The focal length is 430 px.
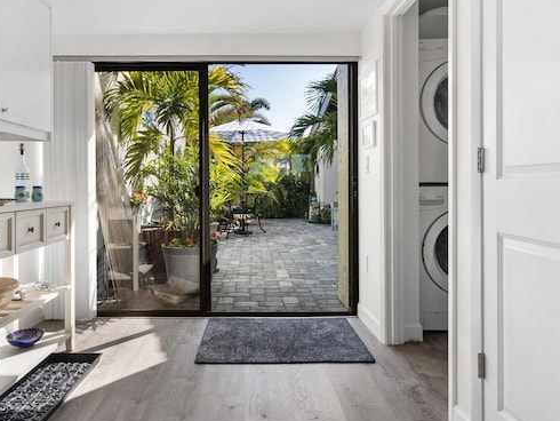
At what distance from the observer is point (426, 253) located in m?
3.18

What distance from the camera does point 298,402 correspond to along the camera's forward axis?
86.2 inches

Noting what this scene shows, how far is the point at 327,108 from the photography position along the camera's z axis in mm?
3712

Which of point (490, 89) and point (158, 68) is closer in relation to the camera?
point (490, 89)

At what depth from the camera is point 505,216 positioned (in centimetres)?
157

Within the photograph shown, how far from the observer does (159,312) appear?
11.5 ft

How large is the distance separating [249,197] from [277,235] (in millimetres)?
428

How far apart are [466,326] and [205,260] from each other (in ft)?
7.04

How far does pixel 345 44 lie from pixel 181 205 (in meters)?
1.84

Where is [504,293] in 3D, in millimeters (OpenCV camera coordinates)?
(782, 287, 1600)

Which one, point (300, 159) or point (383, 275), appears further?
point (300, 159)

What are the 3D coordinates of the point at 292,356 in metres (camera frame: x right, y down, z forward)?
(0.07, 0.89, 2.73)

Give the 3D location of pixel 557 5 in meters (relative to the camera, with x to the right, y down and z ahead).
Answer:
(0.78, -0.58, 1.27)

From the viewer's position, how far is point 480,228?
174 cm

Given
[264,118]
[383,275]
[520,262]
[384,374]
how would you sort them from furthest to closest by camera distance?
[264,118], [383,275], [384,374], [520,262]

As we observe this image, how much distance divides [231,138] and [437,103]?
159 cm

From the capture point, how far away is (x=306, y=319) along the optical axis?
3.44m

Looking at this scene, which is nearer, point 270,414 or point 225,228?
point 270,414

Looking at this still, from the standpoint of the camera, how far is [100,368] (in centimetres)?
251

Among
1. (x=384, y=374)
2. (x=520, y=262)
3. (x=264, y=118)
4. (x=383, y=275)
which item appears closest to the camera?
(x=520, y=262)

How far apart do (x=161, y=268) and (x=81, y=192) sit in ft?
2.88

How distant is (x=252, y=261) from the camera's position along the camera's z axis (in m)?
3.83

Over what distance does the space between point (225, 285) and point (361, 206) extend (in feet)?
4.34
